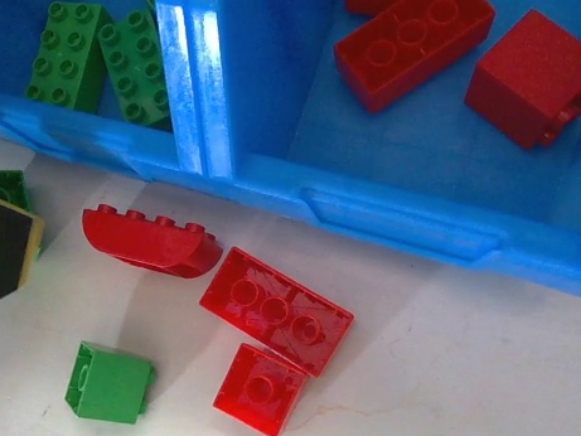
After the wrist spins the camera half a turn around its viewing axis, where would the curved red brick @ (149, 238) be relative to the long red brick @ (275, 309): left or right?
Right.
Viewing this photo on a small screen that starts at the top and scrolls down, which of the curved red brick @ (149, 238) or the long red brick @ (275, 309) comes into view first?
The curved red brick.
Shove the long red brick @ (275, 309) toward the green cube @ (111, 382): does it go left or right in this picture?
Left.
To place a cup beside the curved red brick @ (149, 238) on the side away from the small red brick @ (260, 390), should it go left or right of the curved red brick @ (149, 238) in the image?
Left.
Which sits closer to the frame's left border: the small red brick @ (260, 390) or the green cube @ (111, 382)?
The green cube.
